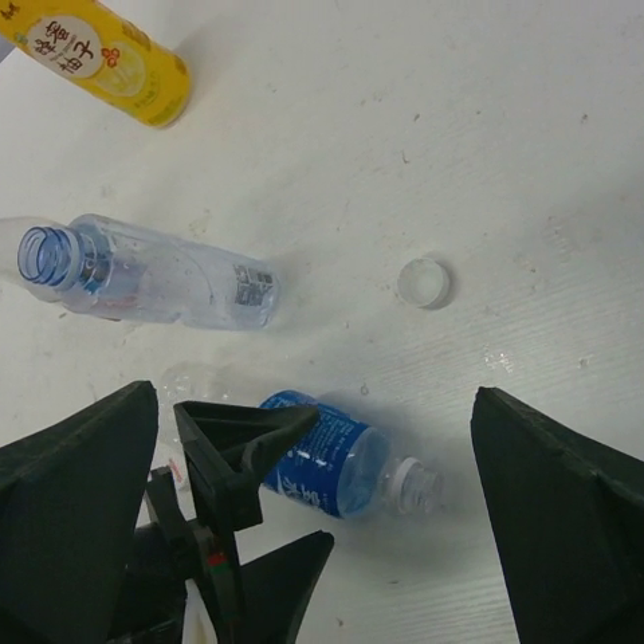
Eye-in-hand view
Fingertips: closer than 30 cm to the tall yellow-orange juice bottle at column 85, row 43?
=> No.
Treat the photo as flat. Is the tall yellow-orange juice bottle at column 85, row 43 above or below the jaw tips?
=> Above.
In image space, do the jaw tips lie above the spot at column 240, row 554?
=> Yes.
